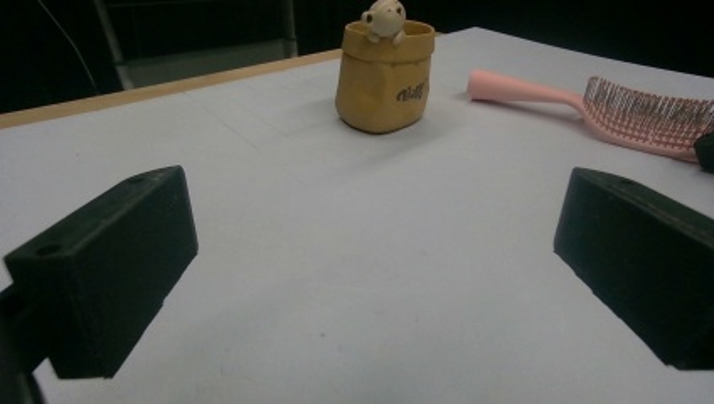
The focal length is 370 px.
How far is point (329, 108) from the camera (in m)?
0.357
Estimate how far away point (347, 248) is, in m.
0.202
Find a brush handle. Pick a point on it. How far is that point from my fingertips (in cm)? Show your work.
Where the fingertips would meet: pixel (374, 186), depth ≈ 10.8 cm
Brush handle: pixel (492, 86), depth ≈ 36.2 cm
Forward = object depth − fingertip depth = 36.2 − 10.8 = 25.4 cm
Right of the fingertips ≈ 12.9 cm
Down from the fingertips ≈ -11.1 cm
Straight-line distance = √(forward² + right² + down²) = √(25.4² + 12.9² + (-11.1)²) = 30.6 cm
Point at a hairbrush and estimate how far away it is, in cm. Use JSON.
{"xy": [652, 123], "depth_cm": 30.8}
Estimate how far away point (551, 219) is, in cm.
22.8
